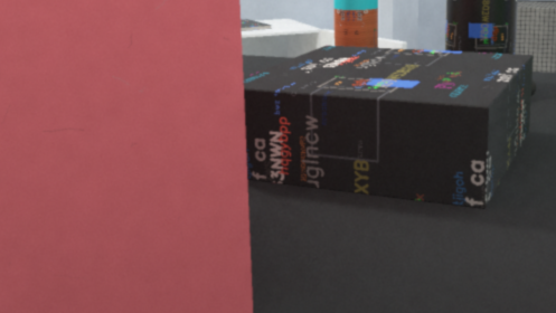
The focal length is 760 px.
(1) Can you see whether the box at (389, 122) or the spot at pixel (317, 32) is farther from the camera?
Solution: The spot at pixel (317, 32).
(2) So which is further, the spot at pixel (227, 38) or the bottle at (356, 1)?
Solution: The bottle at (356, 1).
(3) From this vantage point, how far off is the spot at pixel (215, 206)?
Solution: About 29.6 cm.
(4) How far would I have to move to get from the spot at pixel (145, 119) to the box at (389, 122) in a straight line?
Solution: About 20.3 cm.
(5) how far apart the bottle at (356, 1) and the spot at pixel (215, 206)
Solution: About 45.9 cm.
